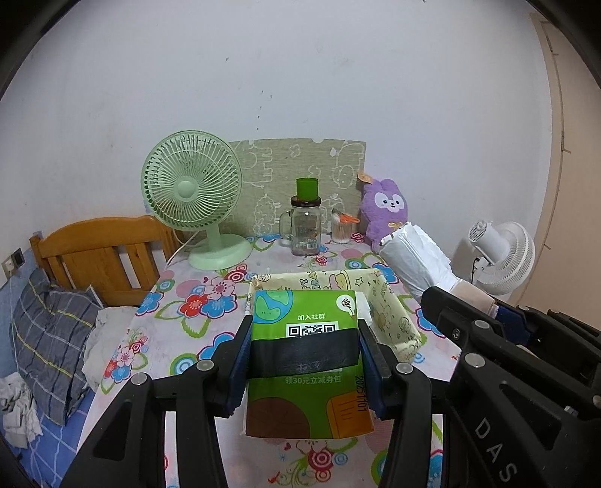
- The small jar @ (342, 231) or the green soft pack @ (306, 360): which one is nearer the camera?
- The green soft pack is nearer.
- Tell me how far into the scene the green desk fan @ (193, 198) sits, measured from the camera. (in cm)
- The camera is 38.9 cm from the green desk fan @ (193, 198).
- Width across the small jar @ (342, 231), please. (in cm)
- Around 6.6 cm, I'd say.
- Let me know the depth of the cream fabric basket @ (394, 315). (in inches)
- Maybe 10.8 in.
